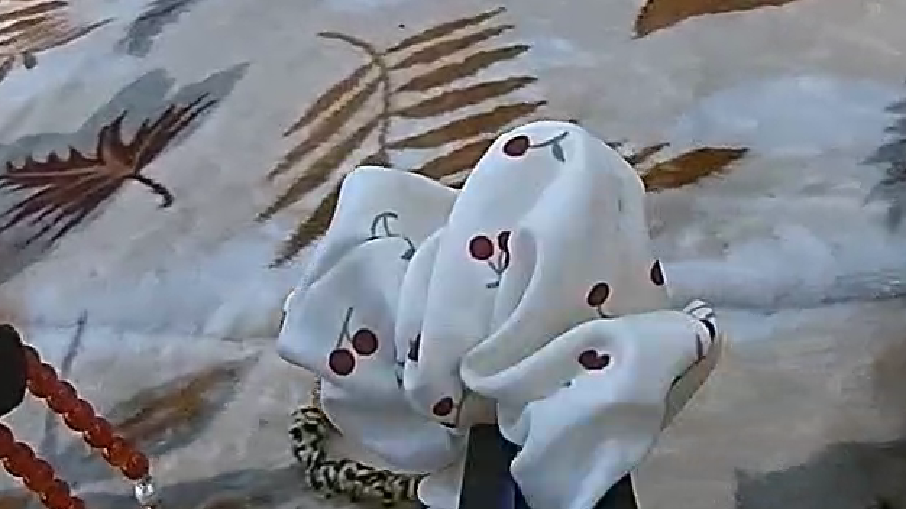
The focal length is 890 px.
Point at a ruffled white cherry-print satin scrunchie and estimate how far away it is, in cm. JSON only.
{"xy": [510, 302], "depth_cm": 10.8}
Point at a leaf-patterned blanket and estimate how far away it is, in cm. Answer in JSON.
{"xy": [196, 100], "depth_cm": 36.3}
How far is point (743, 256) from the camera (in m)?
0.232
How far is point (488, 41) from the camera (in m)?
0.335
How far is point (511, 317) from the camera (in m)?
0.110
